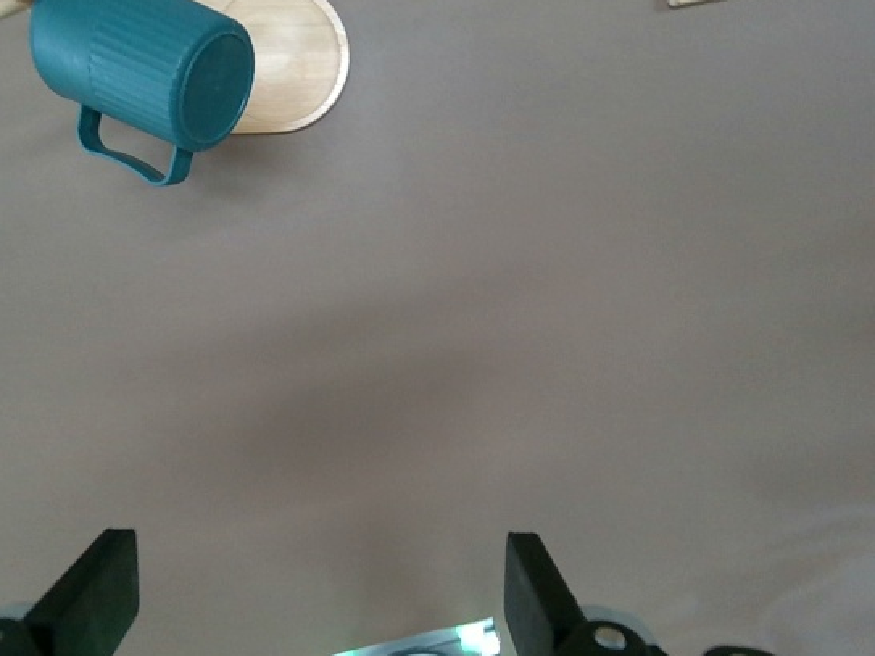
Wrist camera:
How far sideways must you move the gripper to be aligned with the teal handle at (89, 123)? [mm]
161 mm left to line up with the teal handle at (89, 123).

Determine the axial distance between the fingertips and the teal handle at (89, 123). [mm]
Roughly 235 mm.

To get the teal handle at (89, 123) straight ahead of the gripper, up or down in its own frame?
To aim directly at the teal handle at (89, 123), the end effector must shift, in its own frame, up.

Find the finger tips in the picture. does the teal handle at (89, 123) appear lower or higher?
In the picture, the teal handle at (89, 123) appears higher than the finger tips.

